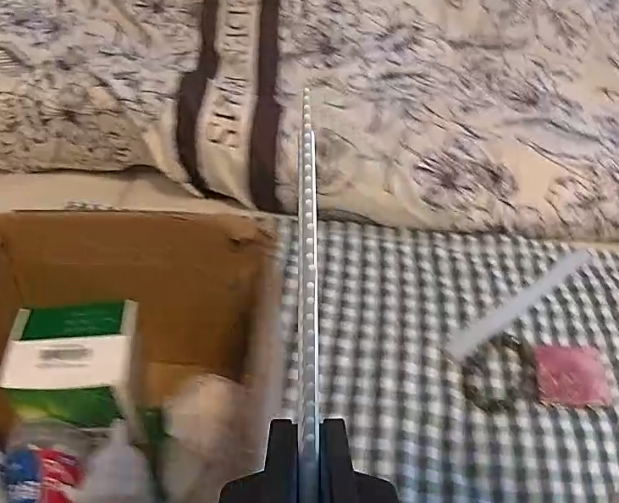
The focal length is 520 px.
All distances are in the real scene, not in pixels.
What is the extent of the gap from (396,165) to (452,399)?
0.844 feet

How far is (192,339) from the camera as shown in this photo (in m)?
0.385

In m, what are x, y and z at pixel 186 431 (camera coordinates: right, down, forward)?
(-0.073, 0.105, 0.288)

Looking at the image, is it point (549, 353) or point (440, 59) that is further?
point (440, 59)

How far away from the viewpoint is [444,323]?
0.456 m

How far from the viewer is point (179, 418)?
0.291m

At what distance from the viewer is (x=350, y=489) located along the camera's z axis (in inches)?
3.52

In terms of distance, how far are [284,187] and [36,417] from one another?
345 millimetres

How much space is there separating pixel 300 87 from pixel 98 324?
17.95 inches

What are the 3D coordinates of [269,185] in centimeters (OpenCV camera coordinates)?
(-4.3, -7.1, 55.9)

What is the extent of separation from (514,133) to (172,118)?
1.275ft

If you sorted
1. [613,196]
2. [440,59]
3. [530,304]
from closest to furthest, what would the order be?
[530,304] < [613,196] < [440,59]

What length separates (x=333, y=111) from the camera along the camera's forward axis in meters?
0.611

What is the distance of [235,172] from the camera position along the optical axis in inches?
22.04

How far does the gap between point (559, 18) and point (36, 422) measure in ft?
2.744

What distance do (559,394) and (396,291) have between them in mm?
181

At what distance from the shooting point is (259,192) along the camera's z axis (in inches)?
22.32

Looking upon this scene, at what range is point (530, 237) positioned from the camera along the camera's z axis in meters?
0.545

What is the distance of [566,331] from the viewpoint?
0.449m

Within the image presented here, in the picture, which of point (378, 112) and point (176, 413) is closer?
point (176, 413)

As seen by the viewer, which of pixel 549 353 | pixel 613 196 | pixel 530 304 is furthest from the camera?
pixel 613 196

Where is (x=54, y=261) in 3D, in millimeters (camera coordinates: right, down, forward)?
(-183, 4, 345)

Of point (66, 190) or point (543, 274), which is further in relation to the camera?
point (66, 190)
